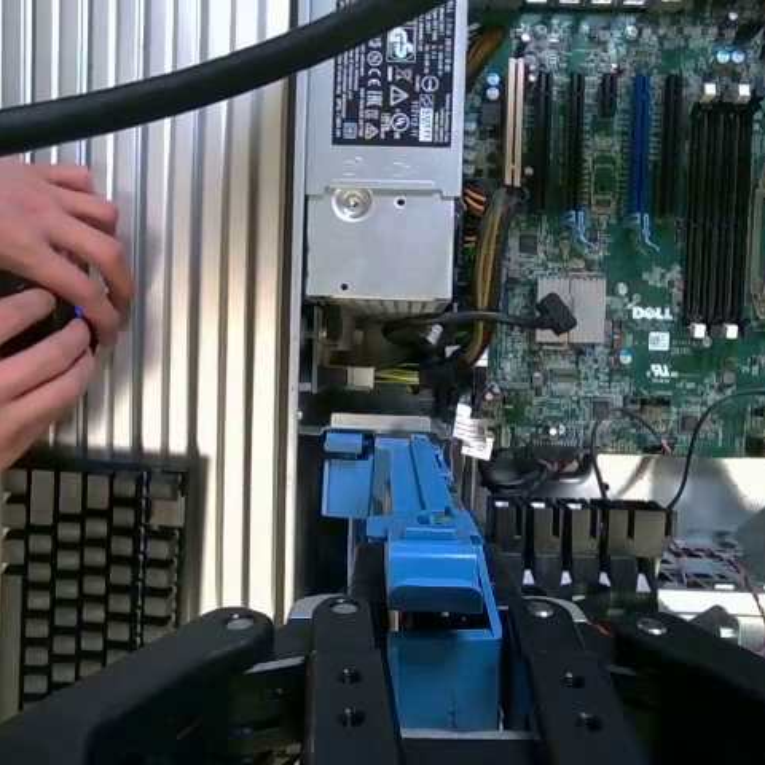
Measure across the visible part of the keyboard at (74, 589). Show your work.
Physical size: about 12.3 cm
Edge pixels: (0, 588), (178, 592)
Size in pixels = sqrt((178 - 0)^2 + (592 - 588)^2) = 178 px
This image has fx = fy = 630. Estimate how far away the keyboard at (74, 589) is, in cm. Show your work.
Depth = focal length * physical size / size in pixels = 630 * 12.3 / 178 = 43.5 cm
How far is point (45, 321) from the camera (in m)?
0.41
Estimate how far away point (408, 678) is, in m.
0.11
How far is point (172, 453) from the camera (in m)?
0.45
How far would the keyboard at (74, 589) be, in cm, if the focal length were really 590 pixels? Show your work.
Depth = focal length * physical size / size in pixels = 590 * 12.3 / 178 = 40.8 cm
